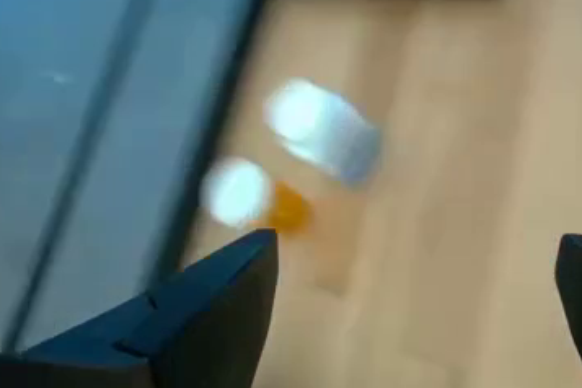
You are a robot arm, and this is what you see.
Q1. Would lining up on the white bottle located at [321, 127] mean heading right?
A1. No.

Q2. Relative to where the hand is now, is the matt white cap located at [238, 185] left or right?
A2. Left.

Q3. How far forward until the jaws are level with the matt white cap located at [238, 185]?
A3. 9.1 inches.

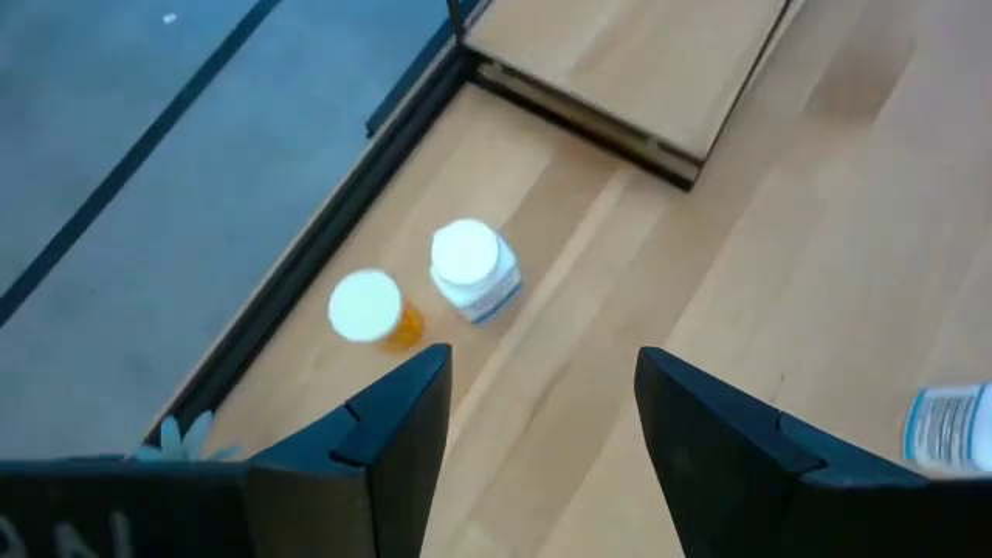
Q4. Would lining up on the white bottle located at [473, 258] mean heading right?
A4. No.

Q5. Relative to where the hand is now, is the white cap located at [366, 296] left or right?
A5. Left.

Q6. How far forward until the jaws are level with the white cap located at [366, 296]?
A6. 7.2 inches.

